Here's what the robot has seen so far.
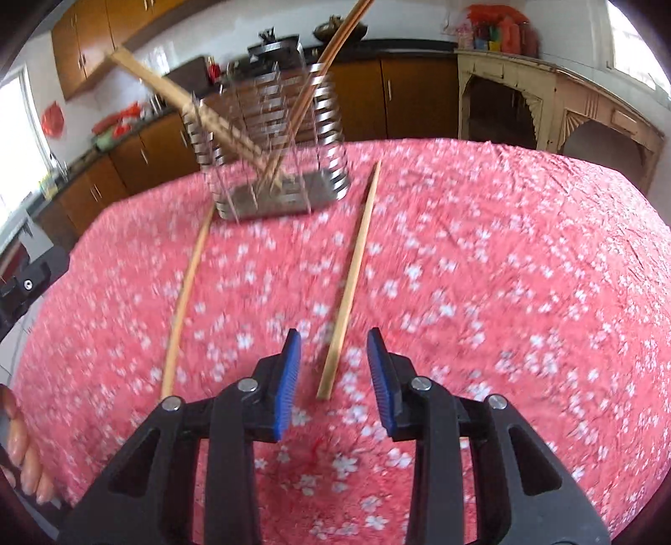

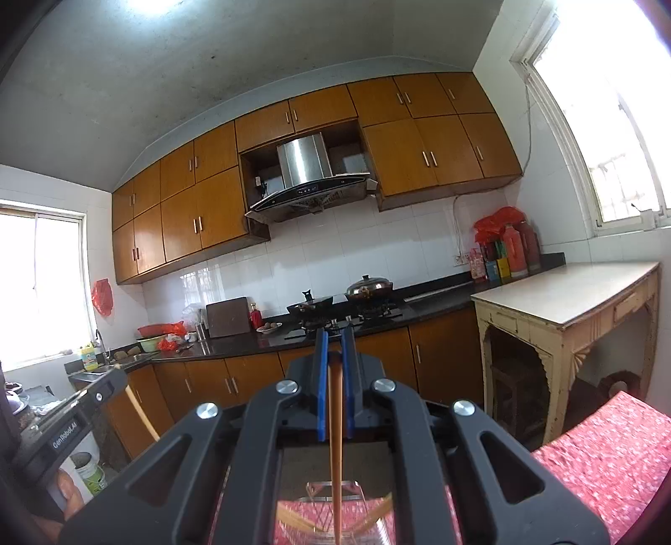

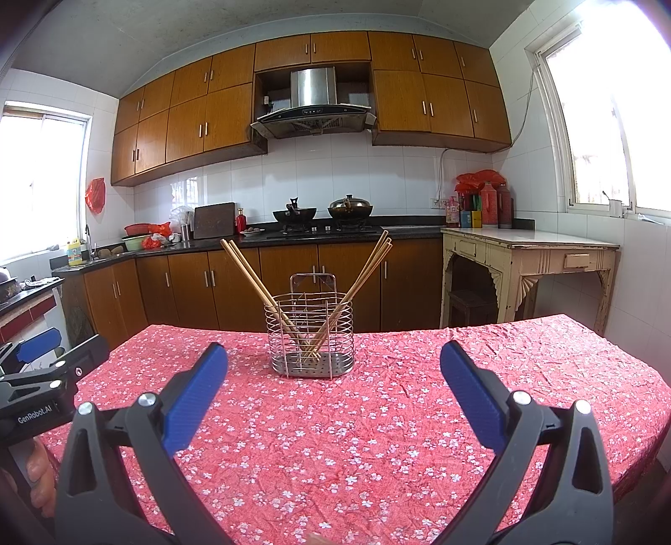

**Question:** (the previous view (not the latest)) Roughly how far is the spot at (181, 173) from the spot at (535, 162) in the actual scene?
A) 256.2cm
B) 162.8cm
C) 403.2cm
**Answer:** A

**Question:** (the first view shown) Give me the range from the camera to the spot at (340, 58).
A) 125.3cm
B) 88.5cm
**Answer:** B

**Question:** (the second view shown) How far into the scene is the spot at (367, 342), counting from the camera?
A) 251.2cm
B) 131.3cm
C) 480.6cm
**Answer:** B

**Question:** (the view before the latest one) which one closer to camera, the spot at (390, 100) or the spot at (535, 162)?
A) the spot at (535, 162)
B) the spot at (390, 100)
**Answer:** A

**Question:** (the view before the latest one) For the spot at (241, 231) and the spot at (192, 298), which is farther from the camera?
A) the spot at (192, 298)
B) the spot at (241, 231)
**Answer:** A

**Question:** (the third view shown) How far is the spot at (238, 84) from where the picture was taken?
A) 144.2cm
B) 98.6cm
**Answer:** A

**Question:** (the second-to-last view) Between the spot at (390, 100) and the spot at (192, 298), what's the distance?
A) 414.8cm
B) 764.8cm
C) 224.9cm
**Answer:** C

